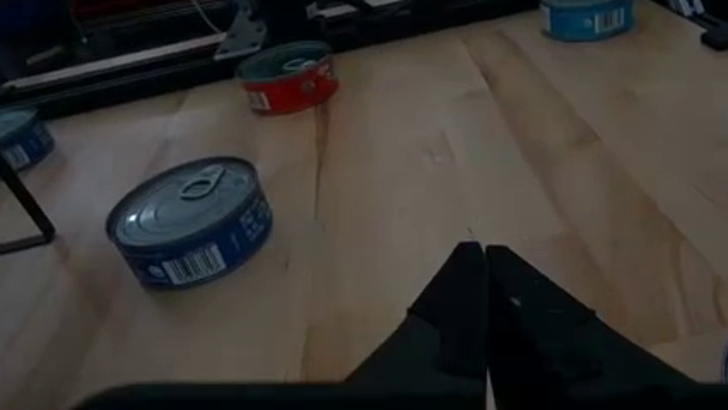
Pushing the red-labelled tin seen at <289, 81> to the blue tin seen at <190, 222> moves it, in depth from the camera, closer
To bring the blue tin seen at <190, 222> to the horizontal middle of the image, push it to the right.
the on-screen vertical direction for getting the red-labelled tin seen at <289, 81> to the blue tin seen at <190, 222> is down
